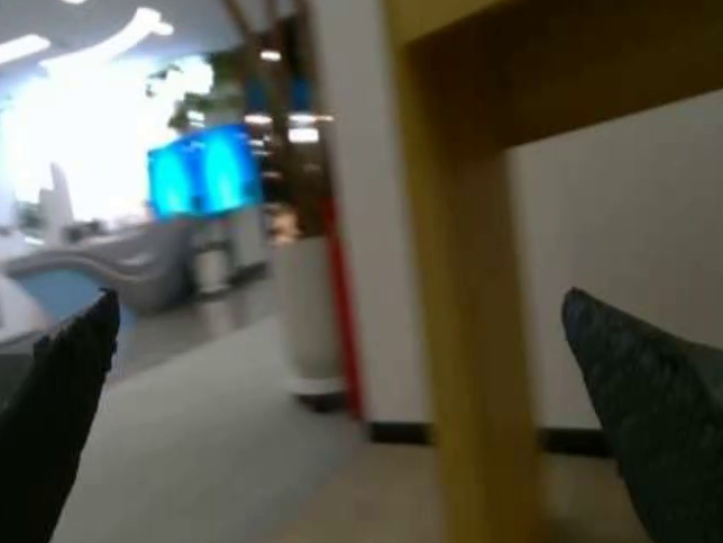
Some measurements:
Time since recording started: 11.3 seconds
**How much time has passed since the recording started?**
11.3 seconds have passed since the recording started.

**Which one is closer to the lens, the spot at pixel (235, 428) or the wooden table leg at (468, 361), in this image?**
The wooden table leg at (468, 361) is nearer.

**Next: the spot at pixel (536, 213) or the spot at pixel (309, 342), which is closer to the camera?**
The spot at pixel (536, 213) is nearer.

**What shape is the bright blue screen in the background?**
Roughly rectangular

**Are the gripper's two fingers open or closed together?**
The two fingers are open, with a wide gap between them.

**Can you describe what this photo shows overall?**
It is a blurry indoor view of a bright lobby-like space, with two dark gripper fingers at the sides. A yellowish-brown wooden frame stands close to the camera in front of a pale wall. Further back there are a tall light-coloured planter, a glowing blue screen and a curved grey counter.

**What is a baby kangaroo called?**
A joey

